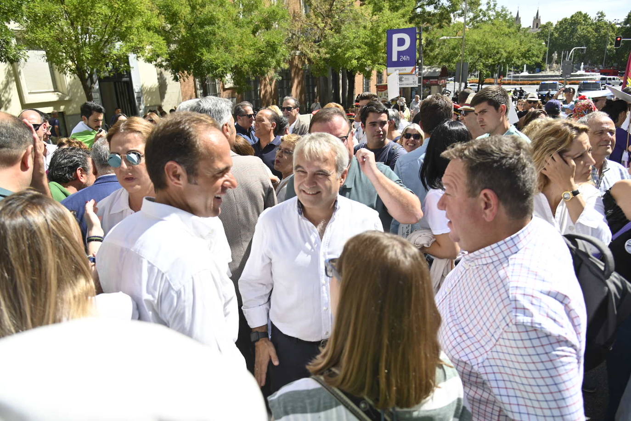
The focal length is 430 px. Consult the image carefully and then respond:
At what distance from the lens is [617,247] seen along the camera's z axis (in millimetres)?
2672

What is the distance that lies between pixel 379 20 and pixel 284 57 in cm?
627

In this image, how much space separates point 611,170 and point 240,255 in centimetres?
322

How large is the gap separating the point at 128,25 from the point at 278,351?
11.5 meters

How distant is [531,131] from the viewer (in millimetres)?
3723

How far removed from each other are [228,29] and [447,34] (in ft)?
72.4

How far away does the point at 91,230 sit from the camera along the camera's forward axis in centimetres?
252

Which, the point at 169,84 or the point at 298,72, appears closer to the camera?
the point at 169,84

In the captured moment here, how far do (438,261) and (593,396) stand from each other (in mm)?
1931

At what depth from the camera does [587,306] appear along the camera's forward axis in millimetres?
1914

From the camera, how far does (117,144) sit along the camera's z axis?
2.74m

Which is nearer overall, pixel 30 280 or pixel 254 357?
pixel 30 280

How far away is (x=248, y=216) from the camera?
304cm

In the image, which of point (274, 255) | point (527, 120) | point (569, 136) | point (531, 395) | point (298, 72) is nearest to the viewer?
point (531, 395)

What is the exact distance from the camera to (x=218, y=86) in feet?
71.2

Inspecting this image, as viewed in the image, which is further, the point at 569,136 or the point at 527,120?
the point at 527,120

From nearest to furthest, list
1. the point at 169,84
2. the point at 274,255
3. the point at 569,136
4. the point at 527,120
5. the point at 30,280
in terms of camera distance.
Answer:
the point at 30,280
the point at 274,255
the point at 569,136
the point at 527,120
the point at 169,84

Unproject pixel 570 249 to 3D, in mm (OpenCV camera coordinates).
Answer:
(1210, 187, 2035)

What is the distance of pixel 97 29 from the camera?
430 inches

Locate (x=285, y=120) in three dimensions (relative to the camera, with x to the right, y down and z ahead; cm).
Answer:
(-45, -136, 648)

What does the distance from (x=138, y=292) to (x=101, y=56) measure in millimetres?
11805

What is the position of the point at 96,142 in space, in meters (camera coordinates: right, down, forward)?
(-1.65, -0.51, 3.23)

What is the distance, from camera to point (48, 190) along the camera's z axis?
9.22 ft
